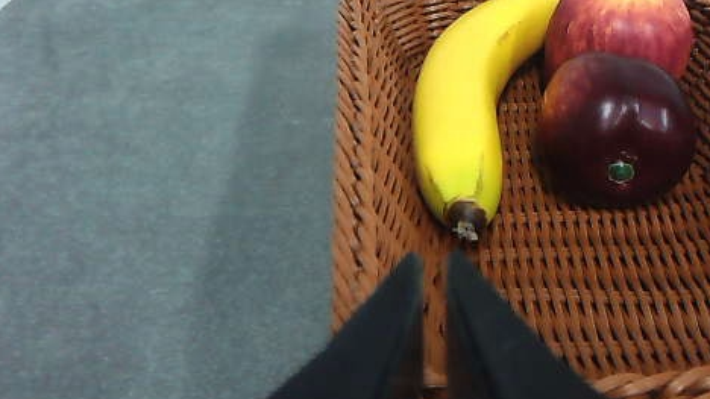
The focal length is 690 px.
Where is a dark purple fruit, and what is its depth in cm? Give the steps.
Position in the image: (616, 125)
Opposite edges: (539, 119), (693, 144)
Size in pixels = sqrt((693 - 539)^2 + (144 - 119)^2) = 156 px
Actual size: about 6.3 cm
Depth = focal length * actual size / size in pixels = 690 * 6.3 / 156 = 27.9 cm
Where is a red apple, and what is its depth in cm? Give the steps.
Position in the image: (621, 11)
Opposite edges: (549, 24), (690, 22)
Size in pixels = sqrt((690 - 549)^2 + (24 - 22)^2) = 141 px
Actual size: about 6.6 cm
Depth = focal length * actual size / size in pixels = 690 * 6.6 / 141 = 32.3 cm
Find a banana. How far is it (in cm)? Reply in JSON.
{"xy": [469, 64], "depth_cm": 32.0}
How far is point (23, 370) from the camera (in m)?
0.243
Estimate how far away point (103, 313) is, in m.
0.264
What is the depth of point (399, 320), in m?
0.096
